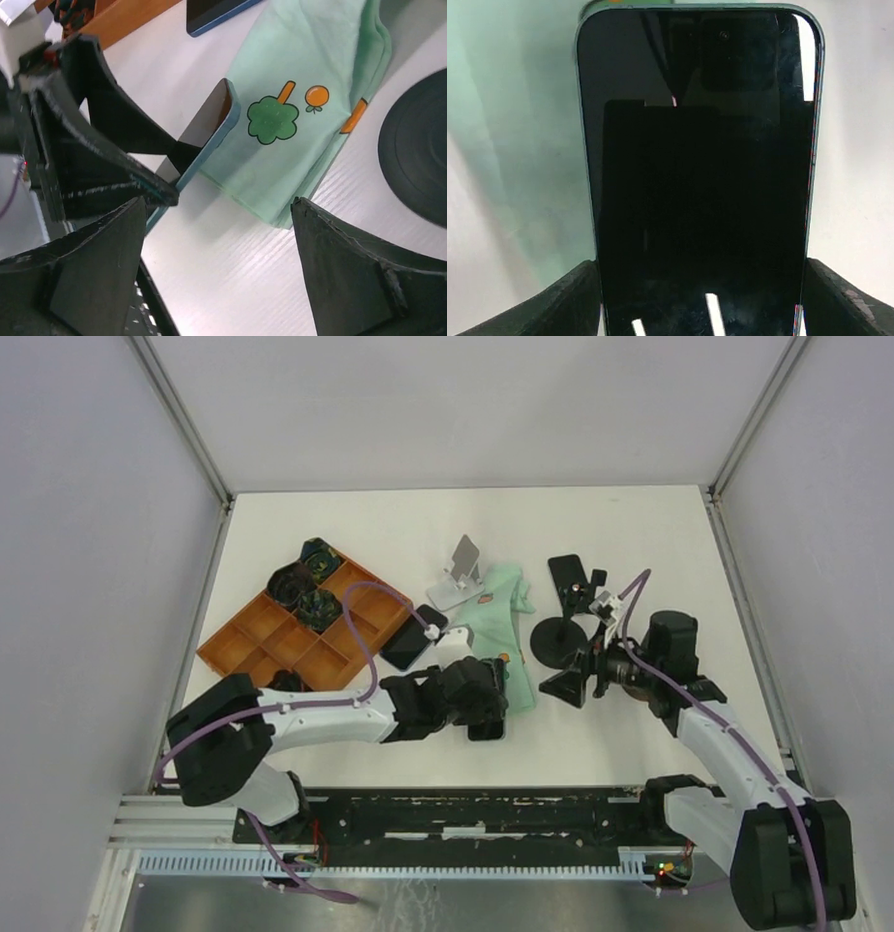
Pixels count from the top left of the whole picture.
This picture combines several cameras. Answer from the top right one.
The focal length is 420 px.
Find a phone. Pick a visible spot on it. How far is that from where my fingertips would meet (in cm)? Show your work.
Where the fingertips would meet: pixel (702, 270), depth: about 14.9 cm
Phone: pixel (703, 208), depth: about 13.0 cm
Forward = object depth - fingertip depth = 13.0 - 14.9 = -1.9 cm
Right of the fingertips: about 0.0 cm
Down from the fingertips: about -2.2 cm
Distance = sqrt(forward^2 + right^2 + down^2) = sqrt((-1.9)^2 + 0.0^2 + (-2.2)^2) = 2.9 cm
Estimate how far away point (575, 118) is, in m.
0.163
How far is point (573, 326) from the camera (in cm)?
11.3
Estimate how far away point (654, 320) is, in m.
0.143
